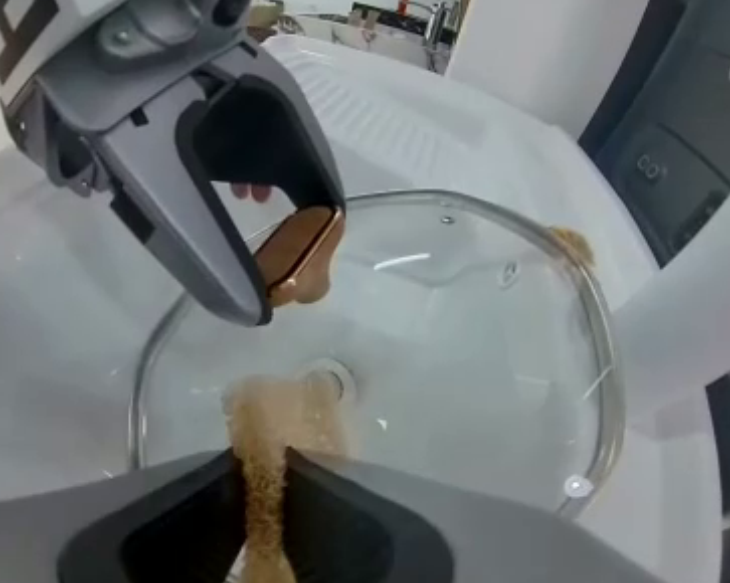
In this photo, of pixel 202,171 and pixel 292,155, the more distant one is pixel 292,155.
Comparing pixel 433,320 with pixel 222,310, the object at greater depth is pixel 433,320.
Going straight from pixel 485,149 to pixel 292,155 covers 35.3 cm.
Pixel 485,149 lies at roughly 41.3 cm from the camera.
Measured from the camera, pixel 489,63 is 45.2 cm away.
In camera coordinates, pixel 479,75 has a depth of 47.7 cm.
